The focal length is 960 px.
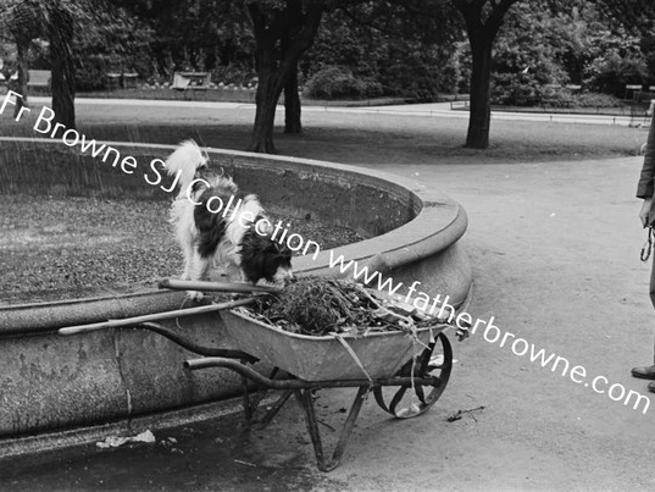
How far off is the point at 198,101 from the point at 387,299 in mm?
35823

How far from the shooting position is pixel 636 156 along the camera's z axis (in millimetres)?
21893

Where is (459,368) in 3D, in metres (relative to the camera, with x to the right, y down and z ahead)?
(0.95, 0.88, 6.88)

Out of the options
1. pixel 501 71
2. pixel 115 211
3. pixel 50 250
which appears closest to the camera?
pixel 50 250

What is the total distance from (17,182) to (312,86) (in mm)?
30141

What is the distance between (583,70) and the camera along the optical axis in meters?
45.7

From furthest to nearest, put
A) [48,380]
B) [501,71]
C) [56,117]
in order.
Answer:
1. [501,71]
2. [56,117]
3. [48,380]

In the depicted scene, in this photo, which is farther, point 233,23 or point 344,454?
point 233,23

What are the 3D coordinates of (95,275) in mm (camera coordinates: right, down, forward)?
(-2121, 268, 8722)

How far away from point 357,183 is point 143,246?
2.58m

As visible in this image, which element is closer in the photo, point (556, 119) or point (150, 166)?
point (150, 166)

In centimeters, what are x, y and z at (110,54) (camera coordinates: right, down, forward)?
(-1047, -923, 4596)

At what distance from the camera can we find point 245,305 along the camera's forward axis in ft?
17.1

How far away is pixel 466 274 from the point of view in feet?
28.5

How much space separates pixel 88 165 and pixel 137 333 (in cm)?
792

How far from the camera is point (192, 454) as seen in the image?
5.25 meters

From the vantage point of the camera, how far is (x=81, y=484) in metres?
4.86

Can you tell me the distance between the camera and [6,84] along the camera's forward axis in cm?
3976

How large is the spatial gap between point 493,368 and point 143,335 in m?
2.65

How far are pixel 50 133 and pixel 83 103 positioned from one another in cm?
1510

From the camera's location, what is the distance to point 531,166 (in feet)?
64.7

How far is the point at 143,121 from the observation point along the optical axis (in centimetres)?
2873

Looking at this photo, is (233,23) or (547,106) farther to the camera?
(547,106)
